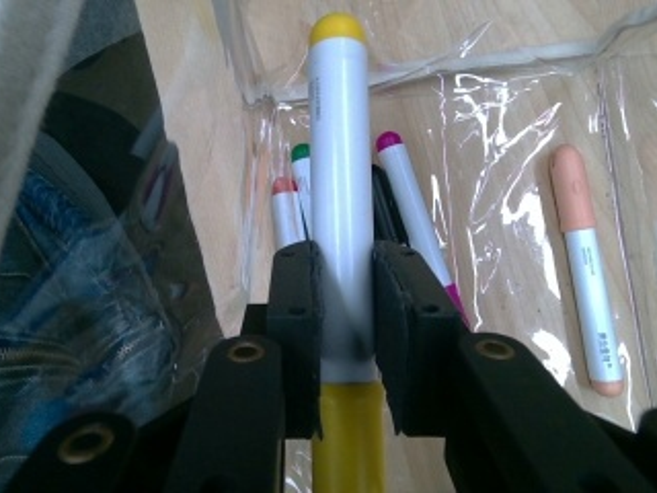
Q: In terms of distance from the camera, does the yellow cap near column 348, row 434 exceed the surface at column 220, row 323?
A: no
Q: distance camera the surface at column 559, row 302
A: 25.2 centimeters
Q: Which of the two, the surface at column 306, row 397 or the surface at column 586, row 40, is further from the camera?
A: the surface at column 586, row 40
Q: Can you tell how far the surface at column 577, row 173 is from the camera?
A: 24.4 centimeters
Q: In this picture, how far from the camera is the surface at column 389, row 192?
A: 24.3 centimeters
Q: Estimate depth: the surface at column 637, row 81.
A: 25.9 centimeters
